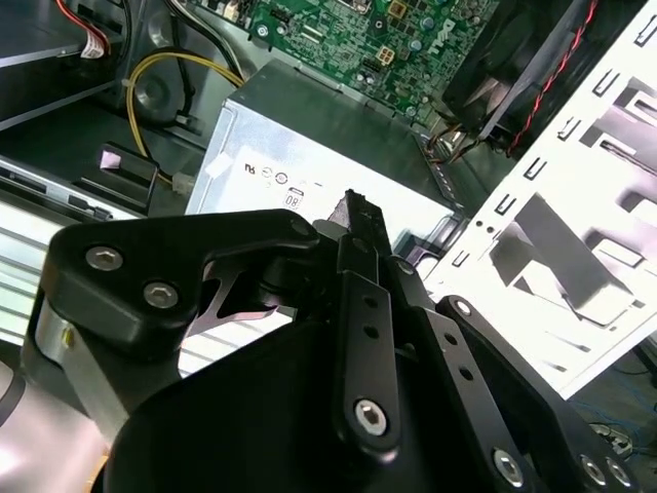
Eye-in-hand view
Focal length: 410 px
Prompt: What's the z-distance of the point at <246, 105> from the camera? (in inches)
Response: 7.9 inches

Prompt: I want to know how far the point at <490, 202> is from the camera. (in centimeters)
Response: 20.4 centimeters

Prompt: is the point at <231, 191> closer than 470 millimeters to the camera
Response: yes

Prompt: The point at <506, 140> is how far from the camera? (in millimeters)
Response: 202 millimeters

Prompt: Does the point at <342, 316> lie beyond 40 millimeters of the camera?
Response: yes

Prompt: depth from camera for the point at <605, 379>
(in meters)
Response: 1.654 meters

